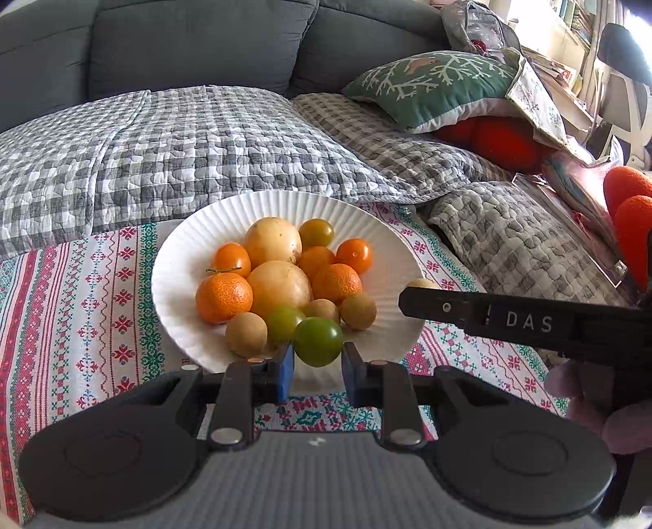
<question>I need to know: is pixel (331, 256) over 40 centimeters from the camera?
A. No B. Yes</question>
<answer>A</answer>
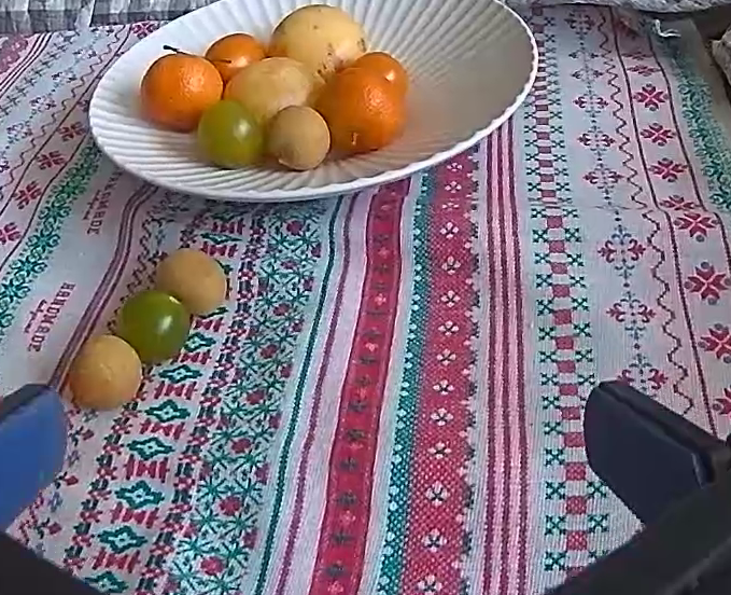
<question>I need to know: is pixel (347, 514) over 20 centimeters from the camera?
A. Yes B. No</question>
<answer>A</answer>
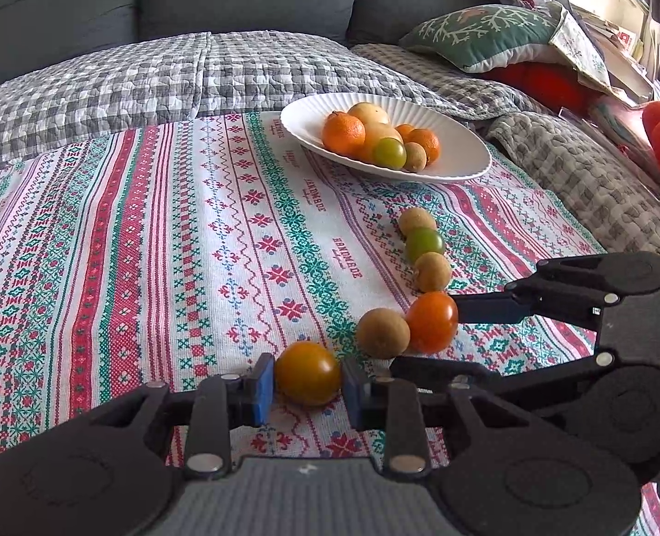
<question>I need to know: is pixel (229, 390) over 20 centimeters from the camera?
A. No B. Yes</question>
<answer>A</answer>
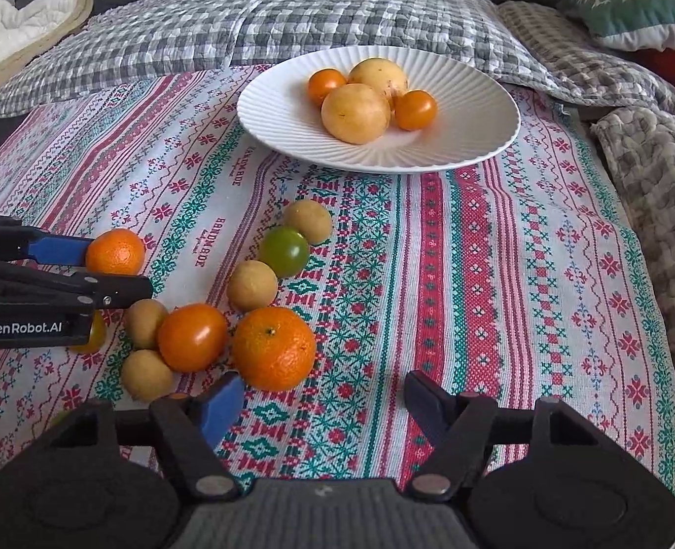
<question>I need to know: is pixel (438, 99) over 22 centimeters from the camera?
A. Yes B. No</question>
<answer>A</answer>
